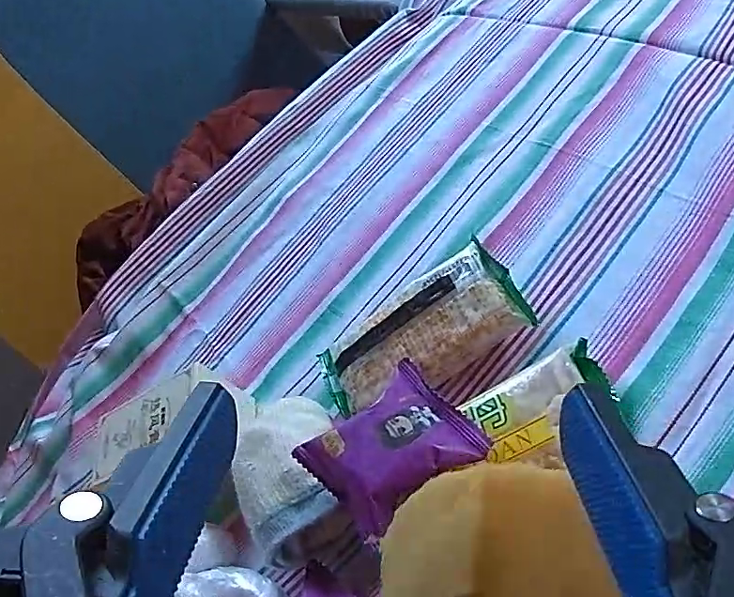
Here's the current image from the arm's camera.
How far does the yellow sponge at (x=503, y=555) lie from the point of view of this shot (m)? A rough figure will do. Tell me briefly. In camera coordinates, the yellow sponge at (x=503, y=555) has a depth of 0.13 m.
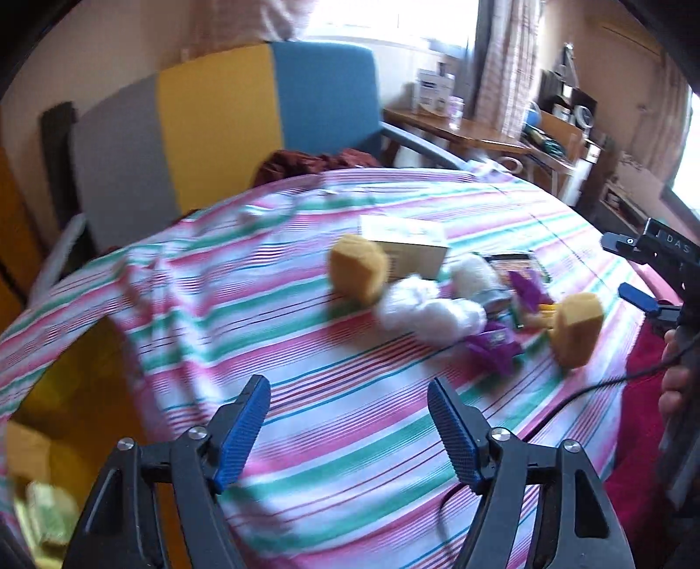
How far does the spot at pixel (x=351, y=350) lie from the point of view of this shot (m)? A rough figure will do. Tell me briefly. In camera coordinates, the spot at pixel (x=351, y=350) has a depth of 0.24 m.
